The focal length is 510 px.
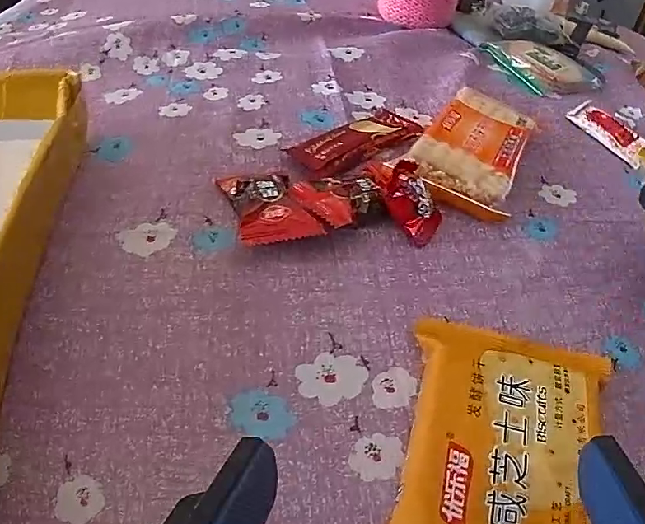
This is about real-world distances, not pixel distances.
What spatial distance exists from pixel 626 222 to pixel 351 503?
24.4cm

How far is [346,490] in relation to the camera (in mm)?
154

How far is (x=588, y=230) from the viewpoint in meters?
0.266

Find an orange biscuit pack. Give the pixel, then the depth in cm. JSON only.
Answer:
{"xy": [502, 456], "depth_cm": 14.8}

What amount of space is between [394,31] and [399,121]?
162mm

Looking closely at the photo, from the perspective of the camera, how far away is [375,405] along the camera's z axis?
179mm

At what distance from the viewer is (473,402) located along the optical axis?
16.2 cm

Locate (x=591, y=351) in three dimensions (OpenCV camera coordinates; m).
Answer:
(0.120, 0.039, 0.204)

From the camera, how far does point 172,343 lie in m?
0.189

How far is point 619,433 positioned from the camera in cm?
17.3

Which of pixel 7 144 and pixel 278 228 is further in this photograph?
pixel 7 144

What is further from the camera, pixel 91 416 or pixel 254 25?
pixel 254 25

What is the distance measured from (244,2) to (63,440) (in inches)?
17.87

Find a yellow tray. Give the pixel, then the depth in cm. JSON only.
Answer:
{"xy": [0, 297], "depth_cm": 16.4}

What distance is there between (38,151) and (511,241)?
0.771ft

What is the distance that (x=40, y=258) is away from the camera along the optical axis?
21.0 cm

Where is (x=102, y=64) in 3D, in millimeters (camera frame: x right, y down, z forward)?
(-172, -149, 341)

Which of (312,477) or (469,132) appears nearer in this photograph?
(312,477)

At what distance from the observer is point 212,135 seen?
0.948 ft

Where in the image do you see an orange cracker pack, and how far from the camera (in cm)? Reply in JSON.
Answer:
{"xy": [477, 150], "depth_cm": 27.3}
